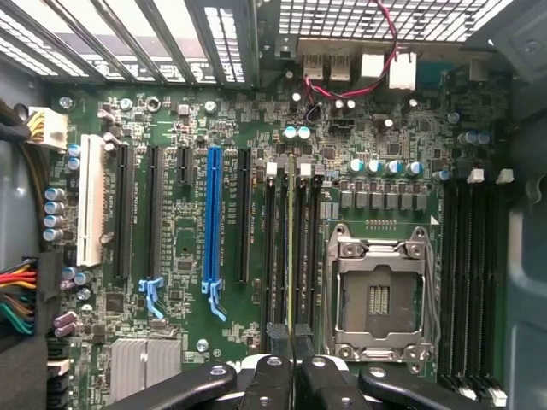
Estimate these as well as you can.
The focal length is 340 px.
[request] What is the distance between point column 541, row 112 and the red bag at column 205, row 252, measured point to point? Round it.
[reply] I can't tell, because I don't see any red bag.
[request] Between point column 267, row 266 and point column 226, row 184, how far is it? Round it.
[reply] Best guess: 6 cm.
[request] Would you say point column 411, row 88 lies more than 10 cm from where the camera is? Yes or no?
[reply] Yes.
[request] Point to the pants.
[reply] I can't spot any pants.
